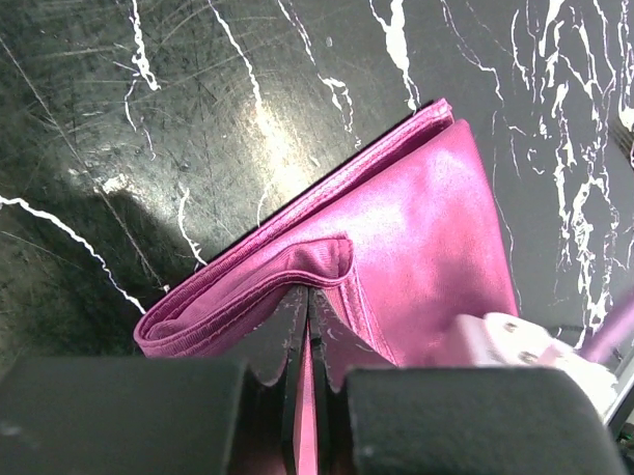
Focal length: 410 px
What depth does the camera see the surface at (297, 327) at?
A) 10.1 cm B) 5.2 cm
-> A)
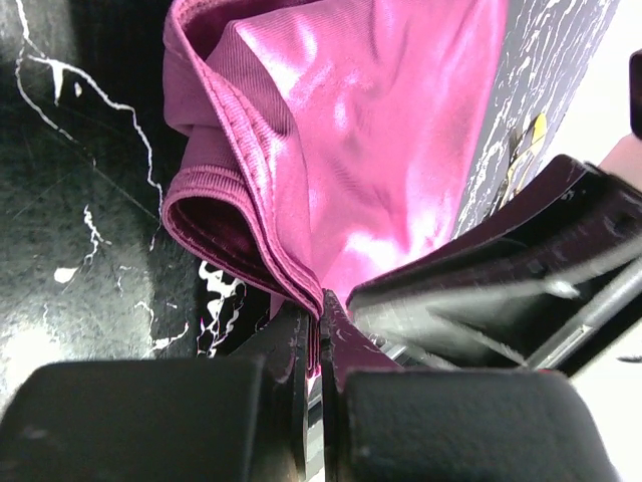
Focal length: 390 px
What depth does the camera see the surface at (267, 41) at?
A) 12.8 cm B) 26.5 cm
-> A)
